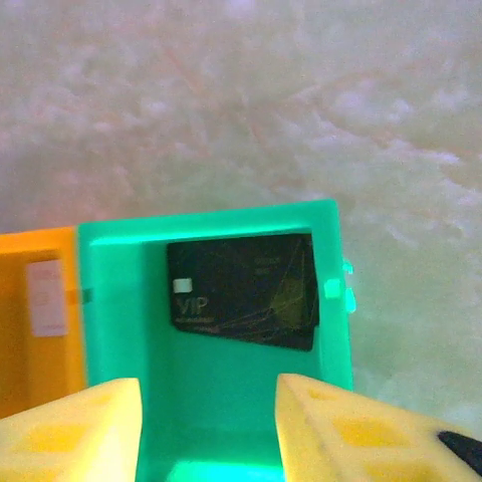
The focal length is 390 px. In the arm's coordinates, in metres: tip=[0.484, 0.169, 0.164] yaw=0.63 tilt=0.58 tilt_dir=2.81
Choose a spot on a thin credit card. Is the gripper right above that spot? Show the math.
Thin credit card: at (240, 288)
Spot straight below the gripper: (294, 309)
Offset right in the picture ~ -0.031 m
Offset up in the picture ~ 0.012 m
Picture right, in the arm's axes = (cos(yaw), sin(yaw)) = (cos(0.63), sin(0.63)) = (0.808, 0.589)
Picture up, in the arm's axes = (-sin(yaw), cos(yaw)) = (-0.589, 0.808)
Move = offset right * picture right + offset up * picture up = -0.031 * (0.808, 0.589) + 0.012 * (-0.589, 0.808) = (-0.032, -0.009) m
Target = tip + move = (0.484, 0.169) + (-0.032, -0.009) = (0.452, 0.160) m
Length of the move = sqrt((-0.032)**2 + (-0.009)**2) = 0.033 m
Lined up (within 0.02 m)? 0.033 >= 0.02, so no
